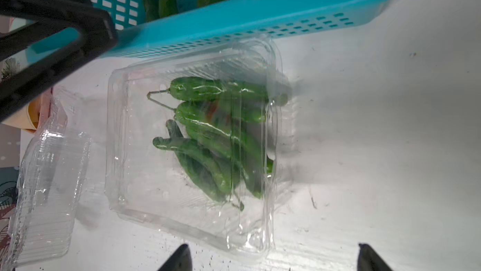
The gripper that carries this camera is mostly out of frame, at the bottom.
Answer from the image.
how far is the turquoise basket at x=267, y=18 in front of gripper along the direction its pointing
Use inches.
2.2 inches
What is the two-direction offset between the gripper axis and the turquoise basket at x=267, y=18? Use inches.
left: 0.2 inches, up: 3.2 inches
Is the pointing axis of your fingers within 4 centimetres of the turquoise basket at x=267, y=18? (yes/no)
no
